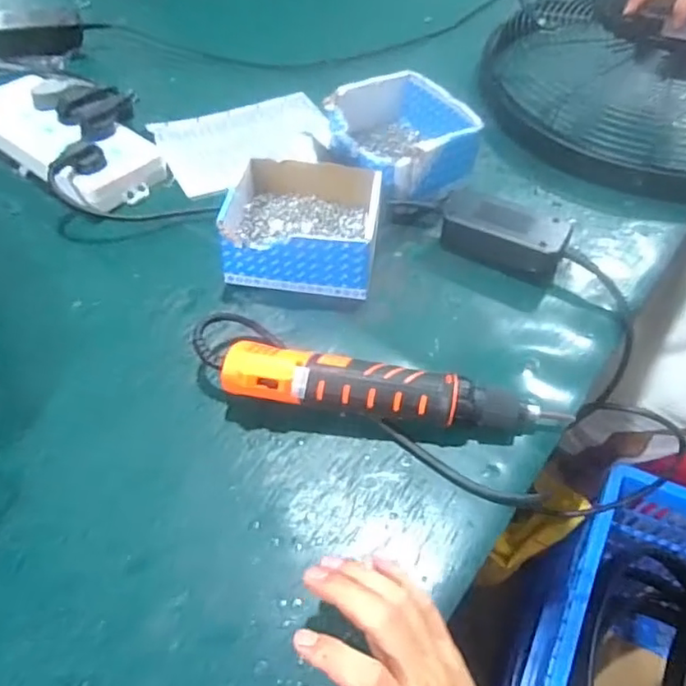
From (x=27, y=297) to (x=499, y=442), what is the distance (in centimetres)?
44.3

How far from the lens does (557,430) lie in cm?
46.3

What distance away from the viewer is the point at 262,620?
0.387 metres

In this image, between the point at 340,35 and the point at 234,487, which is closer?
the point at 234,487

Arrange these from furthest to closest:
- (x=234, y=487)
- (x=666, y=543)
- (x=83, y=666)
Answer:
(x=666, y=543), (x=234, y=487), (x=83, y=666)

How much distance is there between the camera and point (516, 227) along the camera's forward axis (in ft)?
1.825

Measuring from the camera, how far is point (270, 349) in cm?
46.2

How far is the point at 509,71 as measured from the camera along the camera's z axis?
2.452ft

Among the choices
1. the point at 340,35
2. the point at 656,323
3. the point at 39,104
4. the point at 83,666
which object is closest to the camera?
the point at 83,666

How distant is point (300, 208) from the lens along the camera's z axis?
1.901 feet

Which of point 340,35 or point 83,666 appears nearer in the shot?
point 83,666

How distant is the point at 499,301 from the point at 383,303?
108mm

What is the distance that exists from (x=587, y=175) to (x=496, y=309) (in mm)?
246

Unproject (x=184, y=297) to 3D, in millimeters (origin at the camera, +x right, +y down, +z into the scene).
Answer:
(-148, -42, 556)

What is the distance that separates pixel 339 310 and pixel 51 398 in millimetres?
255

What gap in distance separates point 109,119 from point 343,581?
55.7cm

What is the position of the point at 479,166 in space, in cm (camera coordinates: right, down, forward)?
(16.0, -20.7, 69.7)

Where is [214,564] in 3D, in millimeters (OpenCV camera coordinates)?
(-88, 152, 406)

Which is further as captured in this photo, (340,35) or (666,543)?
(340,35)

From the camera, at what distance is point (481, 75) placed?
77.8 cm

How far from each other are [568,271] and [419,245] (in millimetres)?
148

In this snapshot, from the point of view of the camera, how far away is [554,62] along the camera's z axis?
0.730 meters

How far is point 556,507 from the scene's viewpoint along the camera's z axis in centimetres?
77.1
